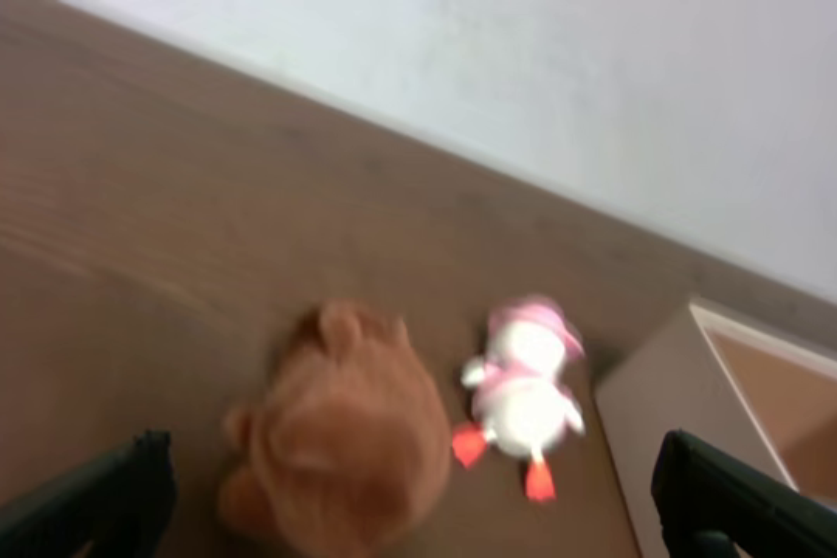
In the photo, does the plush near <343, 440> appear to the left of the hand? yes
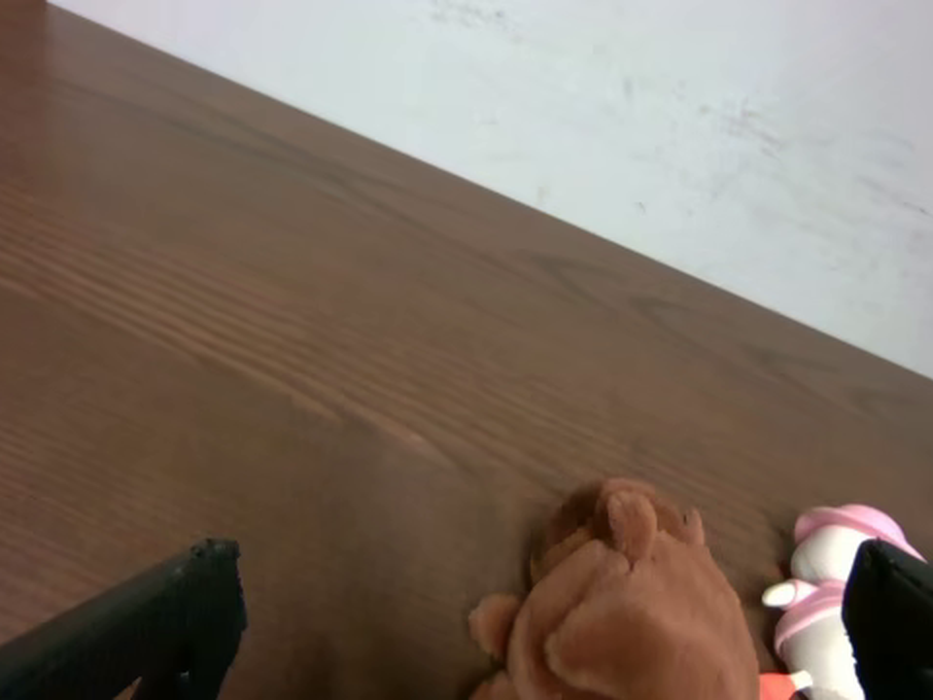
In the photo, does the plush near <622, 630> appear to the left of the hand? no
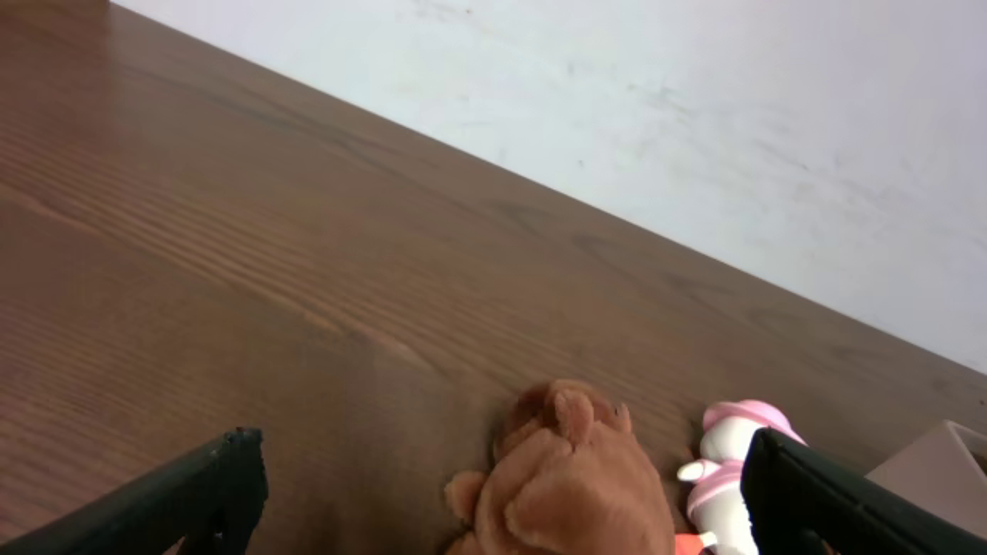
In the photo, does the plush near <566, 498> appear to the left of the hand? no
